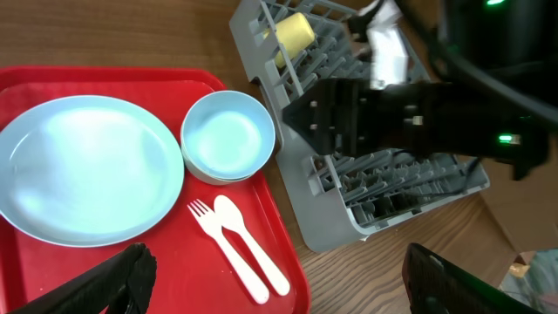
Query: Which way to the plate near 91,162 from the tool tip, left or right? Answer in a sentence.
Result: To line up with the plate near 91,162, the gripper must shift left.
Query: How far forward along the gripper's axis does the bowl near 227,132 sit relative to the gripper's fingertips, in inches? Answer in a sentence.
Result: Only counting the approach direction, the bowl near 227,132 is forward of the fingertip plane by 13.3 in.
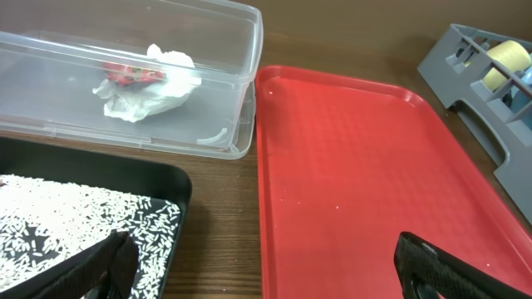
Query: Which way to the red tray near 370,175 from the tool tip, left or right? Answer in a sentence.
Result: To line up with the red tray, the gripper must shift right.
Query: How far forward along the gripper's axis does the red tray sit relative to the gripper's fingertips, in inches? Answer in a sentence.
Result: Only counting the approach direction, the red tray is forward of the fingertip plane by 8.1 in.
